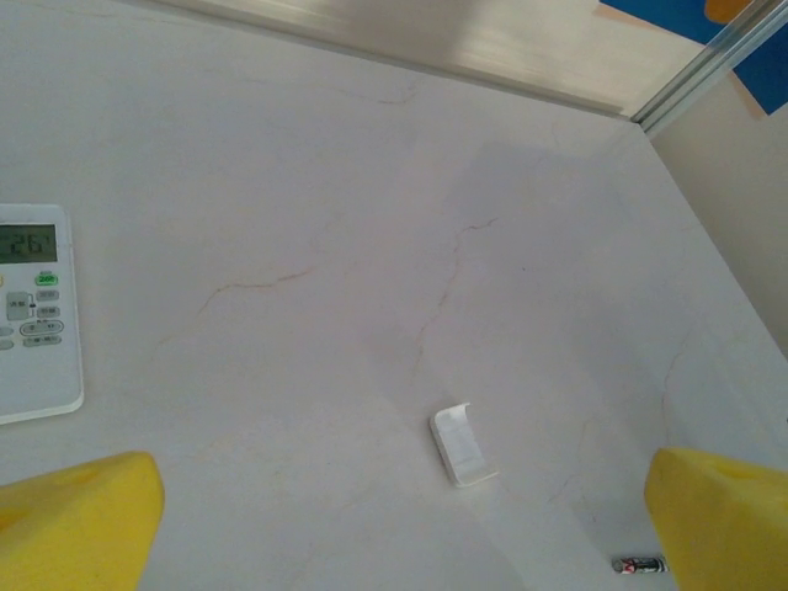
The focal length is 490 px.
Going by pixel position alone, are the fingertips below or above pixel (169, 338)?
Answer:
The fingertips appear below pixel (169, 338) in the picture.
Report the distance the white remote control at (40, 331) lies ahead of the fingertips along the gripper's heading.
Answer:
Around 0.161 m to go.
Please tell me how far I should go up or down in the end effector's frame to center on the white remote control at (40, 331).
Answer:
It's 0.062 m down.
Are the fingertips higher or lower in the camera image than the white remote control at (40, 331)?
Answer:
The fingertips are lower in the camera image.
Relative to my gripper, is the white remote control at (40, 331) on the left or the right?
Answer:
Left for the white remote control at (40, 331).
